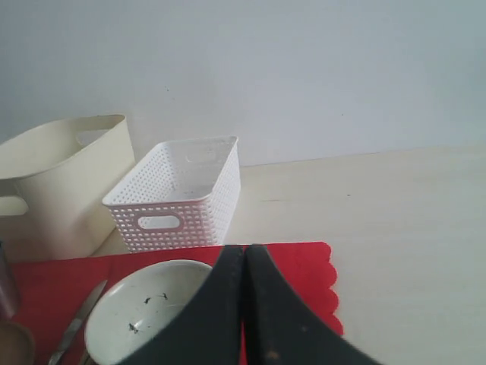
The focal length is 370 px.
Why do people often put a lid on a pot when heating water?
A lid keeps heat and steam in, so the water boils sooner.
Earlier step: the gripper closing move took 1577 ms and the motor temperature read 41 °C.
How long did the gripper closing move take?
1577 ms
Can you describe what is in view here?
A pale table stands against a plain light wall, with a red mat with a scalloped edge on it. A white round dish and a knife are on the mat, and a white slotted basket and a large cream container sit behind it. The dark gripper reaches in from the bottom of the view.
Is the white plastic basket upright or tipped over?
The white basket is standing upright.
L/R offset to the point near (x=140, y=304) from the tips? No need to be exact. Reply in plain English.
Looks like 106 mm left.
